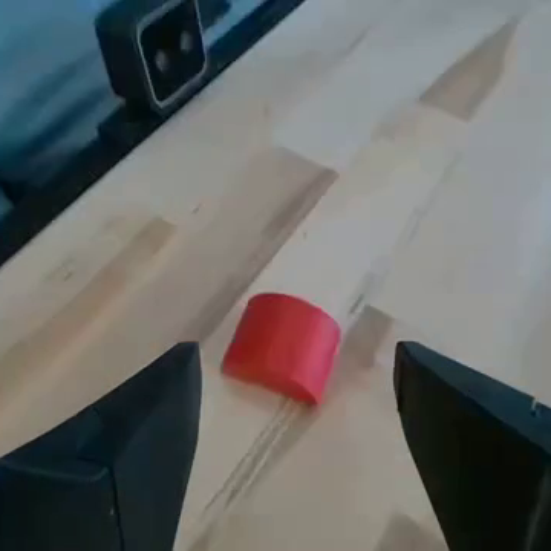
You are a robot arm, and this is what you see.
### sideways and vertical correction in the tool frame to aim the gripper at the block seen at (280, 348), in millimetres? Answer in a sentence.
To line the gripper up with the block seen at (280, 348) in its own frame, it should move 3 millimetres left and 29 millimetres down.

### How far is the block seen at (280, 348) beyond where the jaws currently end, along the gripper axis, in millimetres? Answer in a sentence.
Only counting the approach direction, the block seen at (280, 348) is forward of the fingertip plane by 60 millimetres.

